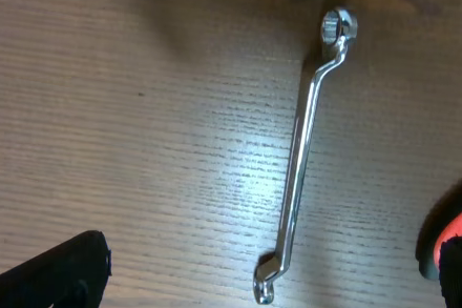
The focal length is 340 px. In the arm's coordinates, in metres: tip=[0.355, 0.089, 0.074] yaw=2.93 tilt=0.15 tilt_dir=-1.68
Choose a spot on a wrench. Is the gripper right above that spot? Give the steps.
Wrench: at (339, 21)
Spot straight below the gripper: (276, 146)
Error right in the image ~ 0.028 m
Error up in the image ~ 0.062 m
Image right, in the arm's axes = (cos(yaw), sin(yaw)) = (cos(2.93), sin(2.93)) = (-0.978, 0.210)
Image up, in the arm's axes = (-sin(yaw), cos(yaw)) = (-0.210, -0.978)
Move = error right * image right + error up * image up = 0.028 * (-0.978, 0.210) + 0.062 * (-0.210, -0.978) = (-0.040, -0.055) m
New position = tip + move = (0.355, 0.089) + (-0.040, -0.055) = (0.315, 0.034) m
Distance to move = sqrt((-0.040)**2 + (-0.055)**2) = 0.068 m
Lined up (within 0.02 m)? 0.068 >= 0.02, so no
